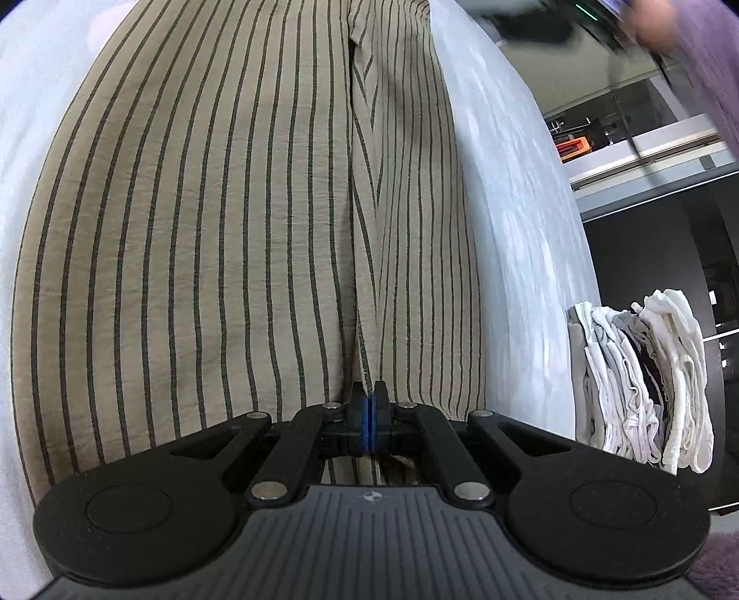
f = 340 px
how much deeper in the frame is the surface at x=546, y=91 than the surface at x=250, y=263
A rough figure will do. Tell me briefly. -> 144 centimetres.
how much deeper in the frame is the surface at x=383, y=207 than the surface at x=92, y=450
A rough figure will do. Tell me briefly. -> 12 centimetres.
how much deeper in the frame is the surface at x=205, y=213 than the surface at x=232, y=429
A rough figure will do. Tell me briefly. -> 4 centimetres.
